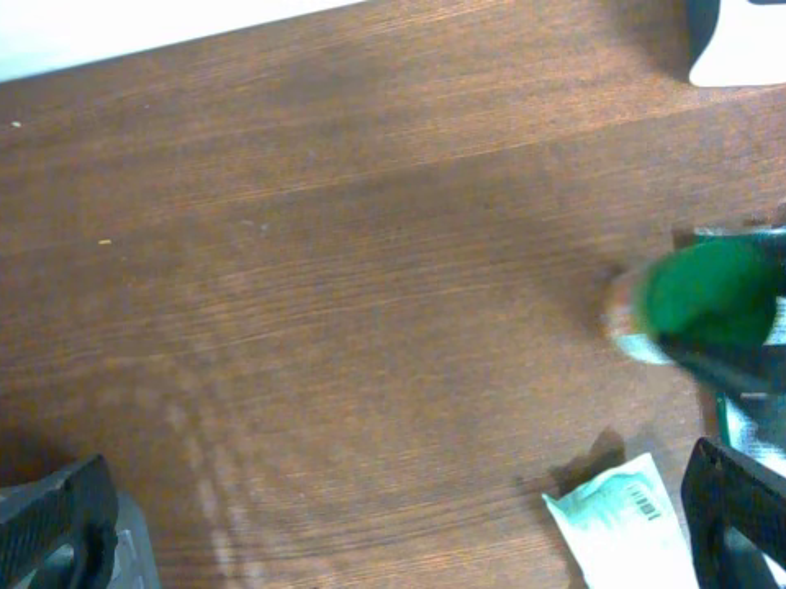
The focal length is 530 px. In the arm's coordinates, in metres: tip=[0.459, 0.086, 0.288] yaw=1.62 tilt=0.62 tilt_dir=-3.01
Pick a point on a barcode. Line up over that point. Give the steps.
Barcode: pixel (641, 499)
Spot straight below the gripper: (409, 406)
Gap right in the picture ≈ 0.151 m
Gap up in the picture ≈ -0.058 m
Picture right, in the arm's axes = (cos(yaw), sin(yaw)) = (cos(1.62), sin(1.62)) = (-0.049, 0.999)
Picture up, in the arm's axes = (-sin(yaw), cos(yaw)) = (-0.999, -0.049)
Move = gap right * picture right + gap up * picture up = 0.151 * (-0.049, 0.999) + (-0.058) * (-0.999, -0.049) = (0.051, 0.154) m
Target = tip + move = (0.459, 0.086) + (0.051, 0.154) = (0.510, 0.240) m
Length of the move = sqrt(0.051^2 + 0.154^2) = 0.162 m
Lined up already (within 0.02 m)? 0.162 >= 0.02, so no
